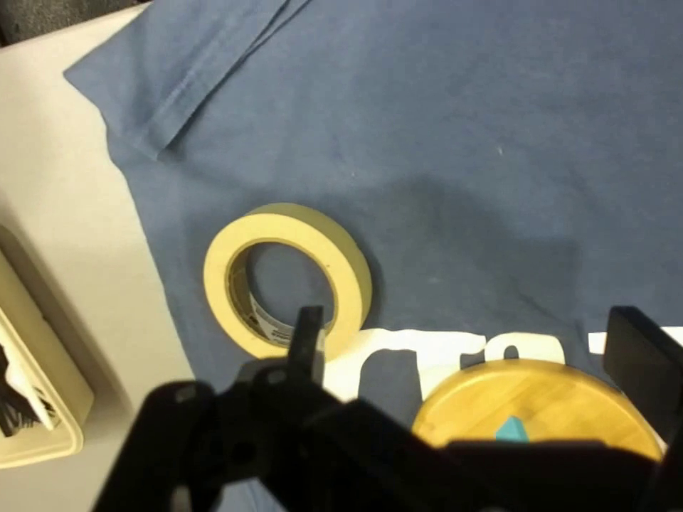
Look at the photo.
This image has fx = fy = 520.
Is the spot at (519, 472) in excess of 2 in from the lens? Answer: Yes.
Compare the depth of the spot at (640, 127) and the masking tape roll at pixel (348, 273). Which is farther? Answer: The masking tape roll at pixel (348, 273).
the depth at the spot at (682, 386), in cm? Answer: 11.9 cm.
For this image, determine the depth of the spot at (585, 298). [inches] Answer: 12.0 in.
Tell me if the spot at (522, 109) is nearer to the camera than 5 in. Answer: No.
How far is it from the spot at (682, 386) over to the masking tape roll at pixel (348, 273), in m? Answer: 0.220 m.
